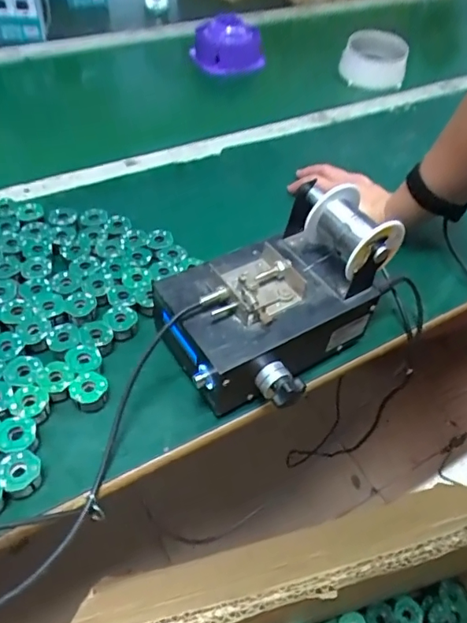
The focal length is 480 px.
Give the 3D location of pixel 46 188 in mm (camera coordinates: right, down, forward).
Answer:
(-247, -161, 634)

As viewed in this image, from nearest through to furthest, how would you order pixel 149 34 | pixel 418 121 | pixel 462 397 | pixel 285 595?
1. pixel 285 595
2. pixel 418 121
3. pixel 149 34
4. pixel 462 397

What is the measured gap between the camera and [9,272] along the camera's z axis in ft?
1.668

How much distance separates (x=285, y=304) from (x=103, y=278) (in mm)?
204

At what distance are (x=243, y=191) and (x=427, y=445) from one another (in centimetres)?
91.7

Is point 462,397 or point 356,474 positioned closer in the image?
point 356,474

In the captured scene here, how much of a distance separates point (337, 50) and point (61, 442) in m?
1.441

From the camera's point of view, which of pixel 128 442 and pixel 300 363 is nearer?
pixel 128 442

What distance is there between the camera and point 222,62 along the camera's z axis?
0.937m

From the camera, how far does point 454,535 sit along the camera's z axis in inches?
13.14

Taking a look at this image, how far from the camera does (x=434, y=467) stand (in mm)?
1261

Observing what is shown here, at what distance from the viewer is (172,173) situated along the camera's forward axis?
0.695 meters

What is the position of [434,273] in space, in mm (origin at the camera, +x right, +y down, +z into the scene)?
(245, -47, 587)

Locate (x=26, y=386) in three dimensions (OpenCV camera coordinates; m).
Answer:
(-0.180, 0.066, 0.418)

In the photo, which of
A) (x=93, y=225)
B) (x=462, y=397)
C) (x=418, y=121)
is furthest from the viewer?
(x=462, y=397)

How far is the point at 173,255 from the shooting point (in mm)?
541

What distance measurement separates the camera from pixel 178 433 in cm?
42.0

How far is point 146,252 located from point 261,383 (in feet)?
0.724

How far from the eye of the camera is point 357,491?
118.4 cm

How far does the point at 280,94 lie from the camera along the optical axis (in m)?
1.336

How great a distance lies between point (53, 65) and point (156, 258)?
0.703 metres

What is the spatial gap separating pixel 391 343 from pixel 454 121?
237 millimetres

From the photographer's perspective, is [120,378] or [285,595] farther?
[120,378]
